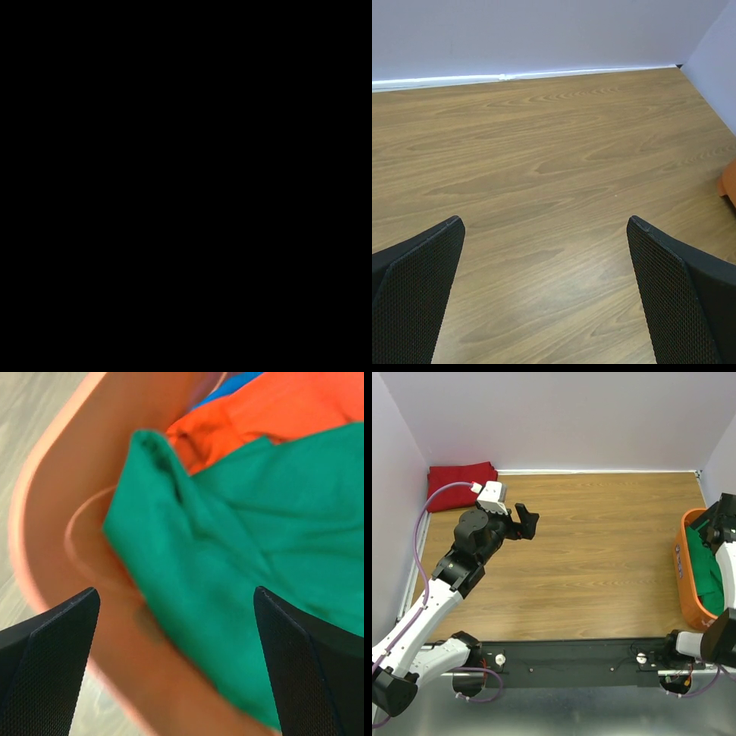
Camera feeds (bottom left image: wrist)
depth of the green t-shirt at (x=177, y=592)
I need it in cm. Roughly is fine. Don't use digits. Twenty-one centimetres
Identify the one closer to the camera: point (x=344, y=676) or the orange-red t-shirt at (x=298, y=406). Point (x=344, y=676)
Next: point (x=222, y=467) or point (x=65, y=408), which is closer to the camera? Point (x=65, y=408)
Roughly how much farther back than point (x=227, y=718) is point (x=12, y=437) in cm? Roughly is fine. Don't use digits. Fourteen centimetres
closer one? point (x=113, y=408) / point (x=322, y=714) Point (x=322, y=714)
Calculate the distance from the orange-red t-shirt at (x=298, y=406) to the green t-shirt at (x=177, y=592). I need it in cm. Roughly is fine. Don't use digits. Fifteen centimetres
